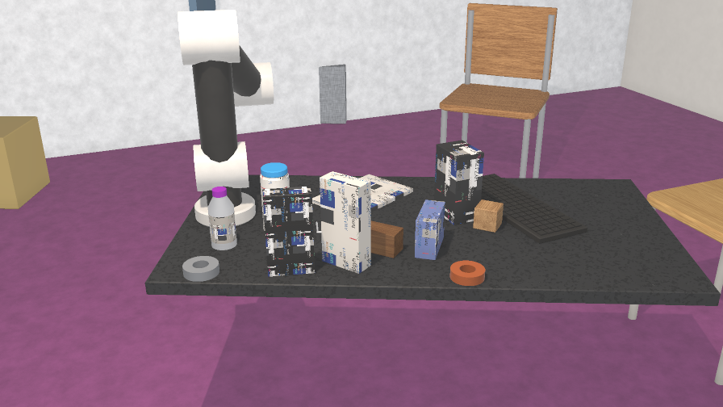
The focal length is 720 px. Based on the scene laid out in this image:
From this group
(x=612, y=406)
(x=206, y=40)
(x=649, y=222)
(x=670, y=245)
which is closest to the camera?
(x=206, y=40)

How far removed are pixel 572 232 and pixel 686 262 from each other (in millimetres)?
234

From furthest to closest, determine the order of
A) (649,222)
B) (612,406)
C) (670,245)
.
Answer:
(612,406) → (649,222) → (670,245)

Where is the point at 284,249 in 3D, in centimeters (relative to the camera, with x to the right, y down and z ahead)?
(-15.0, 9.1, 139.6)

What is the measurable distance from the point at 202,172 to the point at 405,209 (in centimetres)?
48.0

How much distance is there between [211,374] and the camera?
220.0cm

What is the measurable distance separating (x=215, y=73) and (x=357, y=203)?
40.8cm

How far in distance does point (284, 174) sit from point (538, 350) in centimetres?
119.2

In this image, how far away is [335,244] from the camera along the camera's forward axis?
56.45 inches

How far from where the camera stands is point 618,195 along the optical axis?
1.776 meters

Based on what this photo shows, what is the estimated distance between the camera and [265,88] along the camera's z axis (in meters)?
1.781

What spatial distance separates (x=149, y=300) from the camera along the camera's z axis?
259.3cm

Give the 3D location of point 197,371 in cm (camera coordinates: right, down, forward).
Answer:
(-50.9, 51.9, 221.5)

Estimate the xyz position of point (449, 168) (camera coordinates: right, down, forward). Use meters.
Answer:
(0.197, -0.078, 1.595)

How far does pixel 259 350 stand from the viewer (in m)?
2.310

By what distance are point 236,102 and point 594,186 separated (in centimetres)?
93.2

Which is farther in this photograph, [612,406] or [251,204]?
[612,406]

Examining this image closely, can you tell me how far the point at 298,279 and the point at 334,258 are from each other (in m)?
0.089

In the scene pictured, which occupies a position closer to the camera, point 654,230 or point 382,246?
point 382,246

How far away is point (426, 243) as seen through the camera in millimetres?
1463

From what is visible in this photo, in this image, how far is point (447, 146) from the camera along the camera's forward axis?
63.70 inches

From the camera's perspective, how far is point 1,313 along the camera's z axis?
8.270 feet
